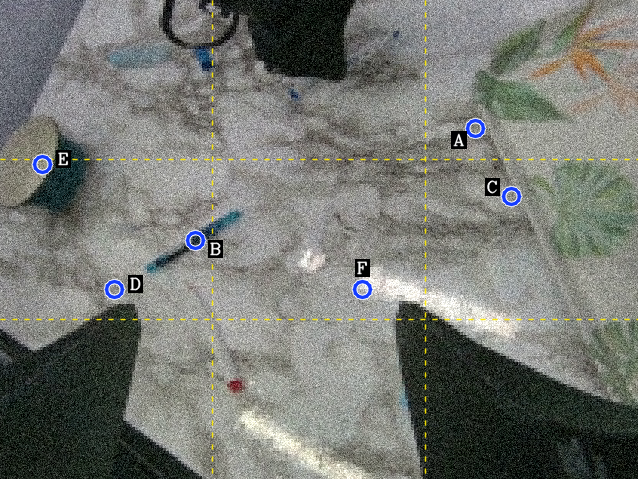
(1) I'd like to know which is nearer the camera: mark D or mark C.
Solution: mark C
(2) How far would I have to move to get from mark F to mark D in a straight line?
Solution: 276 mm
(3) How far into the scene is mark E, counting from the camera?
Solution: 558 mm
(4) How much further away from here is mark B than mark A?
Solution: 83 mm
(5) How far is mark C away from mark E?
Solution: 477 mm
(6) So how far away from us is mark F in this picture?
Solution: 414 mm
